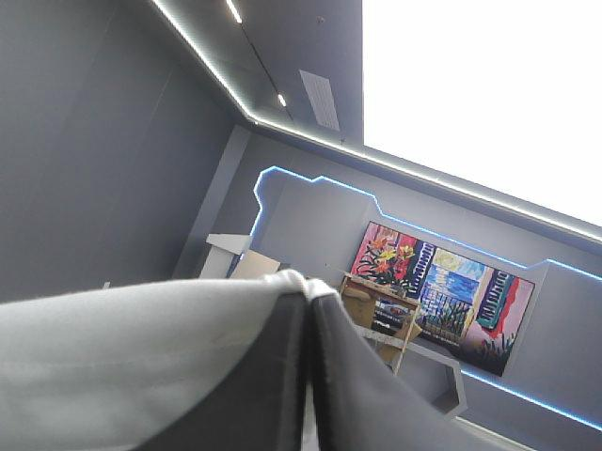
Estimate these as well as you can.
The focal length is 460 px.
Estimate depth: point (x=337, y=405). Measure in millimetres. 71 millimetres.
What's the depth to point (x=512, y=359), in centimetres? 504.4 centimetres.
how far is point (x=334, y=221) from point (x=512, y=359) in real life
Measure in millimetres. 2516 millimetres.
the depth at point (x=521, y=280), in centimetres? 517.7 centimetres.
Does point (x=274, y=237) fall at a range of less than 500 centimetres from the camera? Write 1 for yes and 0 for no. 0
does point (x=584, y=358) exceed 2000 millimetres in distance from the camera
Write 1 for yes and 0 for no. 1
